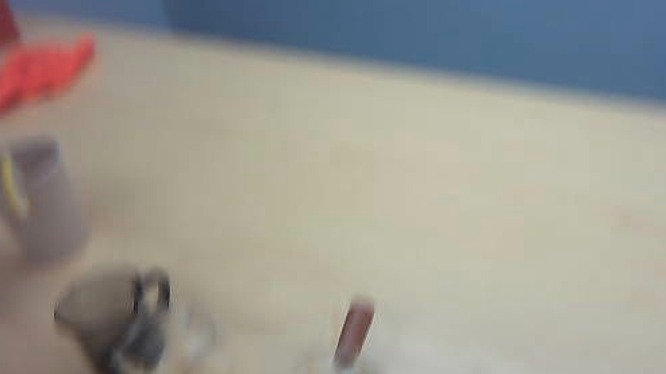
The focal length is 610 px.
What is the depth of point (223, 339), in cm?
47.6
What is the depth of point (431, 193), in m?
0.596
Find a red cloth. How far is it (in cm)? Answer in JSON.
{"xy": [35, 70], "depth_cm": 86.5}
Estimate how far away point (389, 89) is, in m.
0.770
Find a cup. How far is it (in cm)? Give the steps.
Pixel: (30, 189)
Endpoints: (13, 145), (52, 260)
Span in pixels = √((52 - 13)² + (260 - 145)²) = 121 px
True span ≈ 11.0 cm
Depth = focal length · true span / span in pixels = 610 · 11.0 / 121 = 55.5 cm
